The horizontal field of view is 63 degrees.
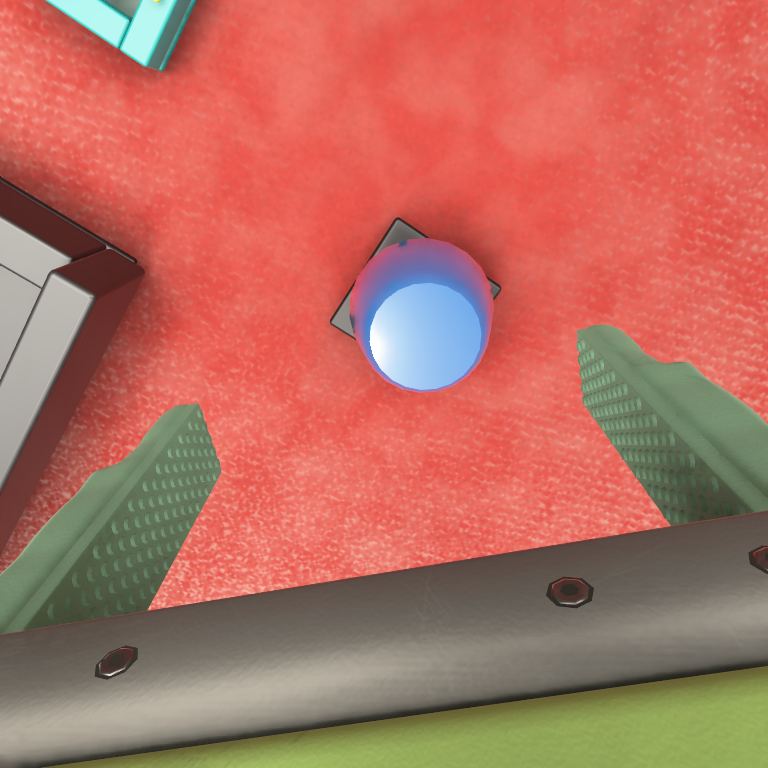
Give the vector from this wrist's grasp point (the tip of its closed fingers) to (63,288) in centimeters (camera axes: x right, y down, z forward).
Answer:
(-18.6, -6.1, 17.5)

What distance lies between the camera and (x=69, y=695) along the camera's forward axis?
0.067m

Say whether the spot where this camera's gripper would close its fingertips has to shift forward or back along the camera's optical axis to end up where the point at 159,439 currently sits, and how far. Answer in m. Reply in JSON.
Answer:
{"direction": "back", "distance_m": 0.021}

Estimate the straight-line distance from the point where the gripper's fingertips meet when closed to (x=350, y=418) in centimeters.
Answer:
29.9

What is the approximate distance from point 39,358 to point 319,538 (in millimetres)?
256

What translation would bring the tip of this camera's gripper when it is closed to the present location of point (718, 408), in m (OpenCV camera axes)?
(0.060, -0.001, -0.069)

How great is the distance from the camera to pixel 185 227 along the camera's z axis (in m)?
0.433

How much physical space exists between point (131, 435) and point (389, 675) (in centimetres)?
47.5

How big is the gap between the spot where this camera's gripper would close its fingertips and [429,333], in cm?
17.8

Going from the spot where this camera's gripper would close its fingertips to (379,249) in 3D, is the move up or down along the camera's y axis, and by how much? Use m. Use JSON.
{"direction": "up", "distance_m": 0.098}

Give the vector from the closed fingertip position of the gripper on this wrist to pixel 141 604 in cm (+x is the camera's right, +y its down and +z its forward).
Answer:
(-5.4, 4.1, -5.1)

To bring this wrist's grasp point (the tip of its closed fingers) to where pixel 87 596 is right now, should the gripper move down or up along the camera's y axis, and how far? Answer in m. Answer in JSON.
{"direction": "down", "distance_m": 0.033}

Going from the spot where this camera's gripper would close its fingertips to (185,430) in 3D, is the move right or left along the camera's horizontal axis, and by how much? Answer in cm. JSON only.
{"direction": "left", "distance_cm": 5.7}

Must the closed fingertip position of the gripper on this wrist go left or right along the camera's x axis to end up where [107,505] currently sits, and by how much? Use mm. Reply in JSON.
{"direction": "left", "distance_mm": 61}

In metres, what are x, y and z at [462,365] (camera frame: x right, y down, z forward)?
(0.046, -0.011, 0.365)

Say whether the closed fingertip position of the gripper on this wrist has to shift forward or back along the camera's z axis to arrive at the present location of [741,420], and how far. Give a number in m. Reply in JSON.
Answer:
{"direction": "back", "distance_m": 0.074}

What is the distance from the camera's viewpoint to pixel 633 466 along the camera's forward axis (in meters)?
0.142

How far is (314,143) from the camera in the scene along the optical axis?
1.351ft

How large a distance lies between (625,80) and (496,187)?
0.329 ft

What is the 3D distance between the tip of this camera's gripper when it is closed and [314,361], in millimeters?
287
